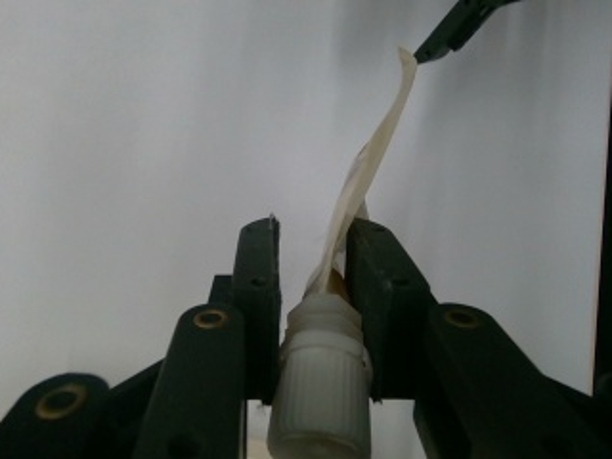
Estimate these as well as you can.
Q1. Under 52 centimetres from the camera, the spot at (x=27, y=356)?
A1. yes

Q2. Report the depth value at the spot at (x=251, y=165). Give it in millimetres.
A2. 285 millimetres

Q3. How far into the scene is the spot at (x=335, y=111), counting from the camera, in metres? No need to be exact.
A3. 0.28 metres

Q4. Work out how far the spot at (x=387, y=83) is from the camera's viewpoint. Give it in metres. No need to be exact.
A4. 0.28 metres

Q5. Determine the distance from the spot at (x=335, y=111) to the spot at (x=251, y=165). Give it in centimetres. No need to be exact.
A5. 7 centimetres

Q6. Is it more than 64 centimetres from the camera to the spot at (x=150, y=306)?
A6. no

